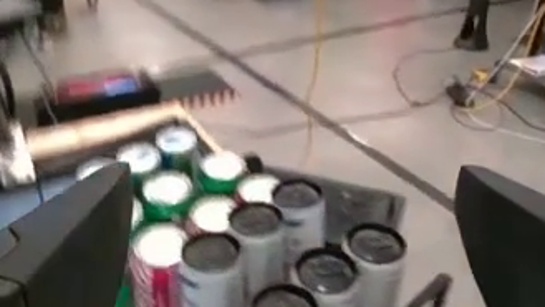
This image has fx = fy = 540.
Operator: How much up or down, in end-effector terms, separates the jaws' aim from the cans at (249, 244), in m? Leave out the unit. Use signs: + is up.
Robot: -0.243
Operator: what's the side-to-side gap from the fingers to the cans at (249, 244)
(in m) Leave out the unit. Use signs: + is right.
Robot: -0.012
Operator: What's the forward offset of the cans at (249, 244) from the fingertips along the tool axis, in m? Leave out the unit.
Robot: 0.318
